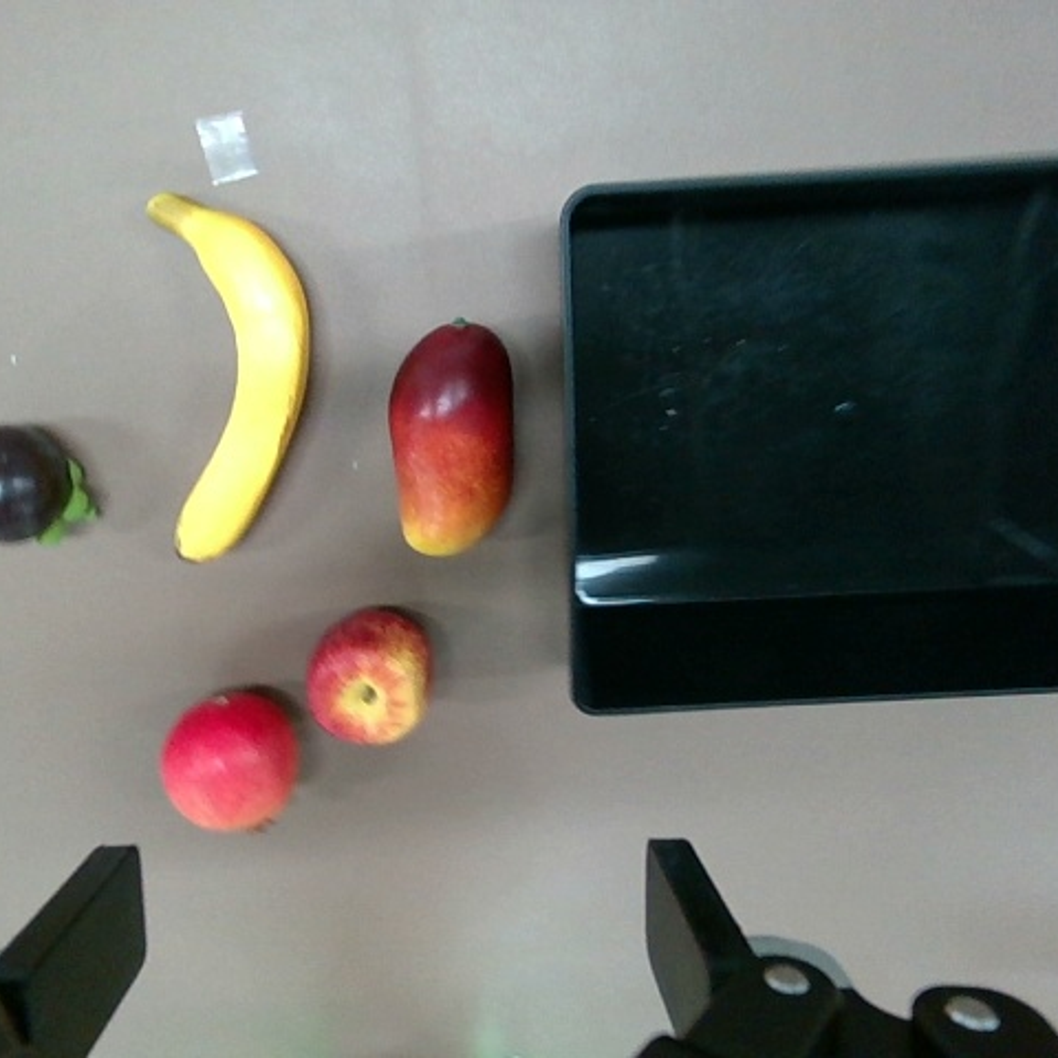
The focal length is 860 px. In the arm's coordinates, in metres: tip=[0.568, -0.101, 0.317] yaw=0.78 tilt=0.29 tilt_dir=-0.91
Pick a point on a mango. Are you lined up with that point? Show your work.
Mango: pixel (452, 437)
Going straight down, the gripper lands at: (451, 460)
Gap right in the image: about 0.001 m
Gap up in the image: about 0.011 m
Image right, in the arm's axes = (cos(yaw), sin(yaw)) = (cos(0.78), sin(0.78)) = (0.711, 0.703)
Image up, in the arm's axes = (-sin(yaw), cos(yaw)) = (-0.703, 0.711)
Move = gap right * image right + gap up * image up = 0.001 * (0.711, 0.703) + 0.011 * (-0.703, 0.711) = (-0.007, 0.009) m
Target = tip + move = (0.568, -0.101) + (-0.007, 0.009) = (0.561, -0.092) m
Length of the move = sqrt((-0.007)^2 + 0.009^2) = 0.011 m
Lined up (within 0.02 m)? 0.011 < 0.02, so yes
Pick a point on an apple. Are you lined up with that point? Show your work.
Apple: pixel (369, 673)
Going straight down, the gripper lands at: (451, 460)
Gap right in the image: about -0.046 m
Gap up in the image: about -0.116 m
Image right, in the arm's axes = (cos(yaw), sin(yaw)) = (cos(0.78), sin(0.78)) = (0.711, 0.703)
Image up, in the arm's axes = (-sin(yaw), cos(yaw)) = (-0.703, 0.711)
Move = gap right * image right + gap up * image up = -0.046 * (0.711, 0.703) + (-0.116) * (-0.703, 0.711) = (0.049, -0.115) m
Target = tip + move = (0.568, -0.101) + (0.049, -0.115) = (0.617, -0.216) m
Length of the move = sqrt(0.049^2 + (-0.115)^2) = 0.125 m
Lined up (within 0.02 m)? 0.125 >= 0.02, so no
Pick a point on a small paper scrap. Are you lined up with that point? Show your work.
Small paper scrap: pixel (223, 144)
Going straight down, the gripper lands at: (451, 460)
Gap right in the image: about -0.112 m
Gap up in the image: about 0.146 m
Image right, in the arm's axes = (cos(yaw), sin(yaw)) = (cos(0.78), sin(0.78)) = (0.711, 0.703)
Image up, in the arm's axes = (-sin(yaw), cos(yaw)) = (-0.703, 0.711)
Move = gap right * image right + gap up * image up = -0.112 * (0.711, 0.703) + 0.146 * (-0.703, 0.711) = (-0.182, 0.025) m
Target = tip + move = (0.568, -0.101) + (-0.182, 0.025) = (0.386, -0.076) m
Length of the move = sqrt((-0.182)^2 + 0.025^2) = 0.184 m
Lined up (within 0.02 m)? 0.184 >= 0.02, so no
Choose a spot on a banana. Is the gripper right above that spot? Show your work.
Banana: pixel (243, 375)
Going straight down, the gripper lands at: (451, 460)
Gap right in the image: about -0.103 m
Gap up in the image: about 0.038 m
Image right, in the arm's axes = (cos(yaw), sin(yaw)) = (cos(0.78), sin(0.78)) = (0.711, 0.703)
Image up, in the arm's axes = (-sin(yaw), cos(yaw)) = (-0.703, 0.711)
Move = gap right * image right + gap up * image up = -0.103 * (0.711, 0.703) + 0.038 * (-0.703, 0.711) = (-0.100, -0.045) m
Target = tip + move = (0.568, -0.101) + (-0.100, -0.045) = (0.468, -0.146) m
Length of the move = sqrt((-0.100)^2 + (-0.045)^2) = 0.110 m
Lined up (within 0.02 m)? 0.110 >= 0.02, so no
